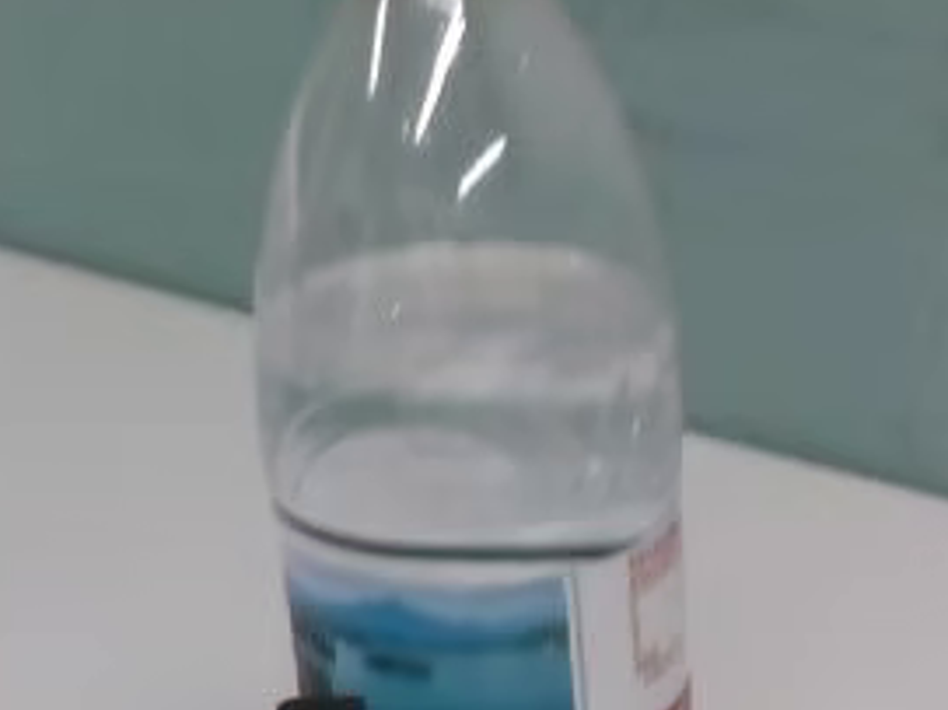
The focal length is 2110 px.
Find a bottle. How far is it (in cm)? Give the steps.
Pixel: (463, 285)
Edge pixels: (259, 412), (677, 380)
Size in the image = sqrt((677 - 259)^2 + (412 - 380)^2) = 419 px
Actual size ≈ 6.2 cm
Distance = focal length * actual size / size in the image = 2110 * 6.2 / 419 = 31.2 cm
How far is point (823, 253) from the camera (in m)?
0.612
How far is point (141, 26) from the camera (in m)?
0.823
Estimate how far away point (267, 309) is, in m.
0.314
